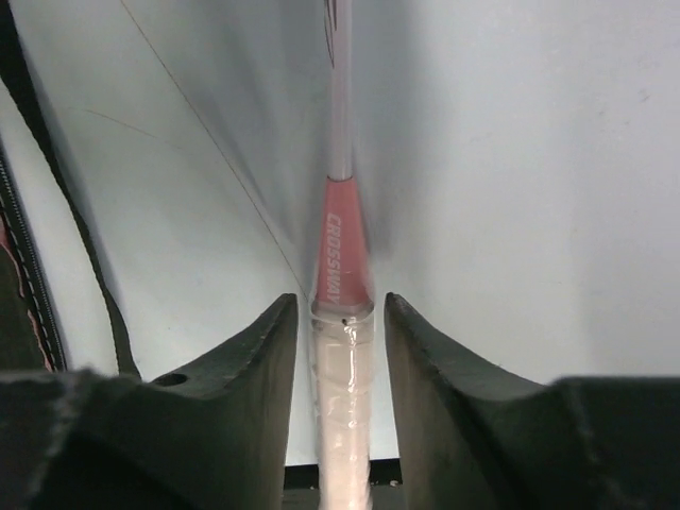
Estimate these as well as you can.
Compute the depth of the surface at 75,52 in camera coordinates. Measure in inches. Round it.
That's 5 inches.
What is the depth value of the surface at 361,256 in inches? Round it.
The surface at 361,256 sits about 6 inches away.
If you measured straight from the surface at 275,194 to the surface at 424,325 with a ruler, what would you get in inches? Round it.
Best guess: 3 inches.
